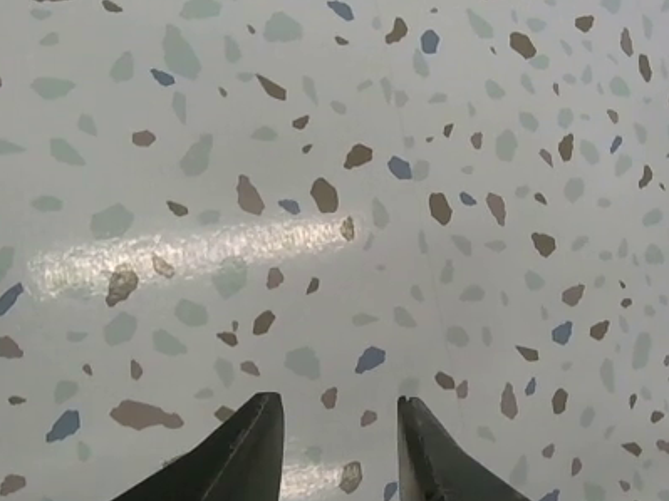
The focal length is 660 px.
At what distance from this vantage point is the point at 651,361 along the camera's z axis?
425 mm

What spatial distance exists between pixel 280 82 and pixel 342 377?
15.5cm

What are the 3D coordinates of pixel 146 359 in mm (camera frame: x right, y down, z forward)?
(-84, 49, 296)

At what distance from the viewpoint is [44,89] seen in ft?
0.978

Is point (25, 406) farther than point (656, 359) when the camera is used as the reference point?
No

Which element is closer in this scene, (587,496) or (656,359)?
(587,496)

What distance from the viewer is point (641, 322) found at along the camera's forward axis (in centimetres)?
42.6

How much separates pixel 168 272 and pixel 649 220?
327mm

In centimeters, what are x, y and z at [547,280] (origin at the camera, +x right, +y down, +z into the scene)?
(13.2, 1.9, 39.8)

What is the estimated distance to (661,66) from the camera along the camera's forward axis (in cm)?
47.3

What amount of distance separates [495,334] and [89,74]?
0.251 meters

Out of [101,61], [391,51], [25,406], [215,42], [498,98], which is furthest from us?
[498,98]

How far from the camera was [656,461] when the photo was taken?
0.413m

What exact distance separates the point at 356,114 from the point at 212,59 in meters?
0.080

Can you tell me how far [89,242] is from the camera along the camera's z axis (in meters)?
0.295

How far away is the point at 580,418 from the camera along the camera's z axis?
0.392 meters

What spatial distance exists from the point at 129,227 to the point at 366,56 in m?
0.161

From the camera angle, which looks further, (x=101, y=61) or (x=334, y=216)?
(x=334, y=216)

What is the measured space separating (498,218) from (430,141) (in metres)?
0.062

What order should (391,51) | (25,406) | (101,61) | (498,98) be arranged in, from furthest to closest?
(498,98) → (391,51) → (101,61) → (25,406)

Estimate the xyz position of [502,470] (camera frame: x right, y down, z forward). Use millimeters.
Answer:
(97, 127, 363)

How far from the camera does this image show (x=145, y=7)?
32.2cm

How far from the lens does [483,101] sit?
39.8cm
